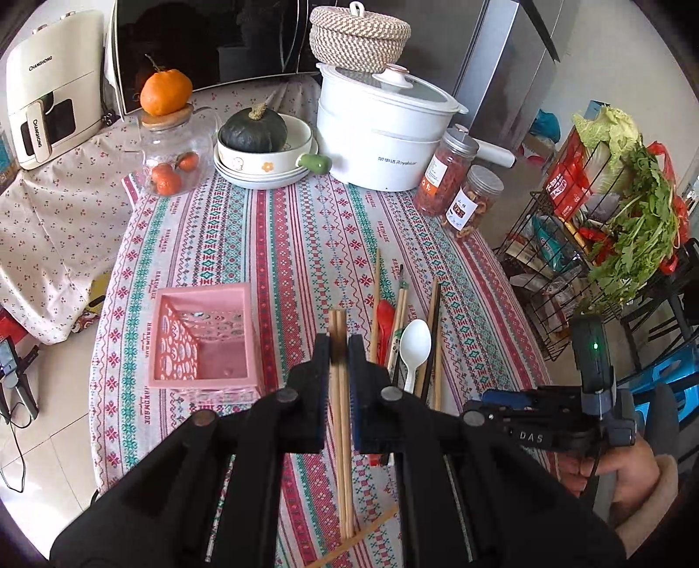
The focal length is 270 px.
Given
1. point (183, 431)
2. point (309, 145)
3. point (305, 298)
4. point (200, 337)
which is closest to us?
point (183, 431)

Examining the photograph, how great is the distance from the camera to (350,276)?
329 mm

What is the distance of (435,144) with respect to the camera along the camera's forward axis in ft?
1.182

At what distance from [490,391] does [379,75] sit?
0.467 metres

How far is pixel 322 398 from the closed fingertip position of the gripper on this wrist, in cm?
5.7

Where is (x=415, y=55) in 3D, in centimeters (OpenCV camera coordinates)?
(18.9, -53.2, 46.8)

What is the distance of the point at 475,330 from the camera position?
0.311 meters

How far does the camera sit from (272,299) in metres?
0.291

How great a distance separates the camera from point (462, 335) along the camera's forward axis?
306 mm

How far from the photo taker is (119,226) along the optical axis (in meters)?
0.465

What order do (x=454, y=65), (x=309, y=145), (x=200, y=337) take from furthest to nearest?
(x=454, y=65) > (x=309, y=145) > (x=200, y=337)

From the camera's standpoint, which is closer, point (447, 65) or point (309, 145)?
point (309, 145)

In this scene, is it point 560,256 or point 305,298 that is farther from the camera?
point 560,256

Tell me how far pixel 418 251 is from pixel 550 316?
1.137 feet

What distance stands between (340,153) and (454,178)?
0.177 meters

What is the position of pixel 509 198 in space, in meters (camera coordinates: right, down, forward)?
(0.932, -0.416, 1.203)

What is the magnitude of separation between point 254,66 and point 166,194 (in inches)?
12.36

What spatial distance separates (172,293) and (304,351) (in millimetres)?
144

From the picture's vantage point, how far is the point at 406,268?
1.158ft

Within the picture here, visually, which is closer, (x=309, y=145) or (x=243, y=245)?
(x=243, y=245)

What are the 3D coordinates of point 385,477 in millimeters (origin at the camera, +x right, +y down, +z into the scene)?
(45, 191, 198)

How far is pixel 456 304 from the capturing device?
33.0 centimetres

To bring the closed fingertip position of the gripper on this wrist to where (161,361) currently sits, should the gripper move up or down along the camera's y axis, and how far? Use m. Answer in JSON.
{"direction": "down", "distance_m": 0.025}

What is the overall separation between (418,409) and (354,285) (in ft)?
0.832

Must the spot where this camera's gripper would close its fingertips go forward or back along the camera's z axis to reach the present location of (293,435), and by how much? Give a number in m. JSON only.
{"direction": "back", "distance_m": 0.067}

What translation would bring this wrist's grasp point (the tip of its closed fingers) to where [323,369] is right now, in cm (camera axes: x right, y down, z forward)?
(-0.5, -0.3, -4.3)

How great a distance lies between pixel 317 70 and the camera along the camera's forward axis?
1.588 feet
